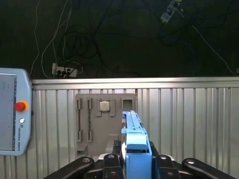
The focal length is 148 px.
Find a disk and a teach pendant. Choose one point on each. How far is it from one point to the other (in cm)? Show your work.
Disk: pixel (136, 149), depth ≈ 12.0 cm
Teach pendant: pixel (11, 112), depth ≈ 49.1 cm
Offset across the image ≈ 37.7 cm
Depth offset = 49.1 − 12.0 = 37.1 cm
Total distance = √(offset across the image² + depth offset²) = √(37.7² + 37.1²) = 52.9 cm
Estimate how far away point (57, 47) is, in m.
1.343
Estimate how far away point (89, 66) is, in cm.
134.1
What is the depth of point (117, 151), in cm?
12.3
